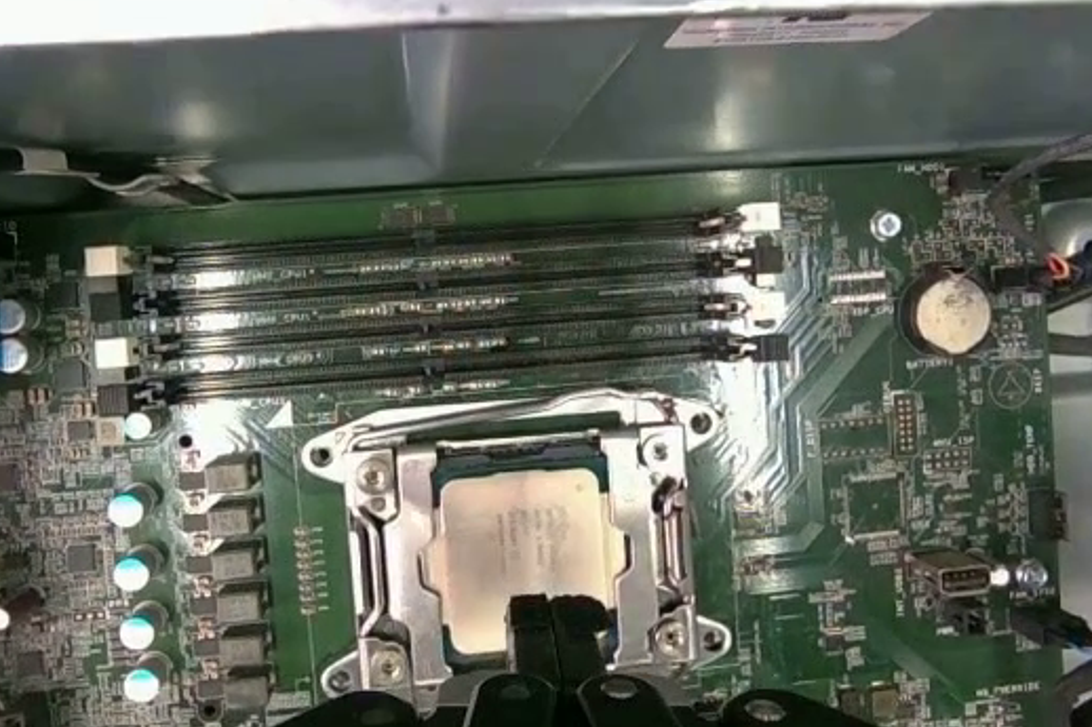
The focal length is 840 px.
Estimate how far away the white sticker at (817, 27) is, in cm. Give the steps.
True size ≈ 3.0 cm
Edges: (675, 32), (913, 24)
Size in pixels = √((913 − 675)² + (32 − 24)²) = 238 px
Depth = focal length × true size ÷ size in pixels = 840 × 3.0 ÷ 238 = 10.6 cm
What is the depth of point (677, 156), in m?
0.193
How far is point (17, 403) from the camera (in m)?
0.197
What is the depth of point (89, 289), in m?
0.183
